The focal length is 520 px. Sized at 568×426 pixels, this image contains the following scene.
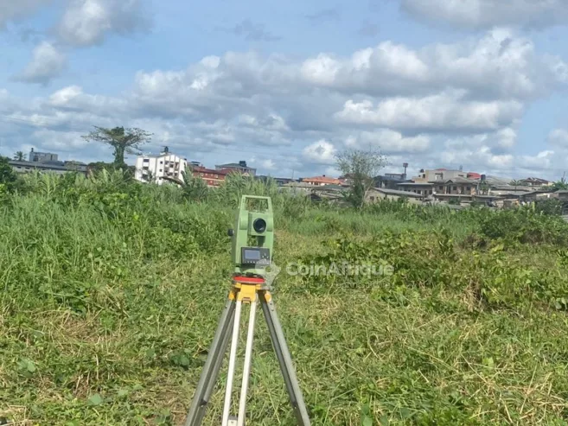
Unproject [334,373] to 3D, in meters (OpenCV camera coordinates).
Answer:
(0.32, 1.04, 3.36)

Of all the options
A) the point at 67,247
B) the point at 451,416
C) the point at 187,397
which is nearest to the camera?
the point at 451,416

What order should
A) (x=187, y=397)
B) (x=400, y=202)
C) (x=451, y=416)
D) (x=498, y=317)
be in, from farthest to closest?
(x=400, y=202)
(x=498, y=317)
(x=187, y=397)
(x=451, y=416)

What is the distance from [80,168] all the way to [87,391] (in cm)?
1364

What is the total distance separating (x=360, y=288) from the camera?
531 centimetres

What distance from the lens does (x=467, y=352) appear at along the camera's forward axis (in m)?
3.36

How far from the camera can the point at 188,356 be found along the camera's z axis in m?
3.67

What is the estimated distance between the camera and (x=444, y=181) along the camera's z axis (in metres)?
53.7

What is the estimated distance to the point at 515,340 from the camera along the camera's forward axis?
3.67 m

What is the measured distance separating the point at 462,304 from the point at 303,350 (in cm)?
170

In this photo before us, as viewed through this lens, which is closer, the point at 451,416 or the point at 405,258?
the point at 451,416

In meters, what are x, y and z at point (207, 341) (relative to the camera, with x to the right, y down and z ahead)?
(-0.57, 0.96, 3.87)

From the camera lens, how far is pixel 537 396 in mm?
2900

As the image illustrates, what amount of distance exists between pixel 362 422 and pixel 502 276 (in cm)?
282

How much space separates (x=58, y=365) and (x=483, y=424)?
2547mm

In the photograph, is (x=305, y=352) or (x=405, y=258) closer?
(x=305, y=352)

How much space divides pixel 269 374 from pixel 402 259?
2.82 metres

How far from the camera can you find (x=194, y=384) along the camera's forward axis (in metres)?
3.32

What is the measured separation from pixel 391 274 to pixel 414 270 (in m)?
0.24

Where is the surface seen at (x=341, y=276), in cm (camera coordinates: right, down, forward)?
(61, 67, 550)

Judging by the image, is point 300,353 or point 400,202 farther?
point 400,202

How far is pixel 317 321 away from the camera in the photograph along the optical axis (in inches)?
172

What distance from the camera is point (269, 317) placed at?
2377mm
